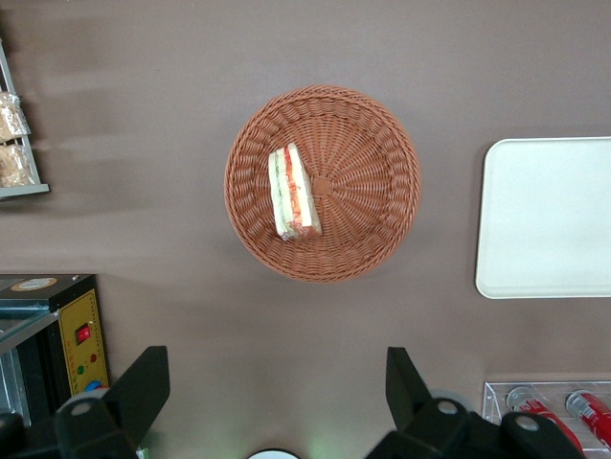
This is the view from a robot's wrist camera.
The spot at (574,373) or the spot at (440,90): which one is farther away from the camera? spot at (574,373)
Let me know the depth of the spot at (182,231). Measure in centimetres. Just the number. 63.3
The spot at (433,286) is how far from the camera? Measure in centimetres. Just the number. 63.7
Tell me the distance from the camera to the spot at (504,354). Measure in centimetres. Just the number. 65.8
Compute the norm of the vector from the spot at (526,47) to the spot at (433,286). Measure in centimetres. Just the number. 39.6
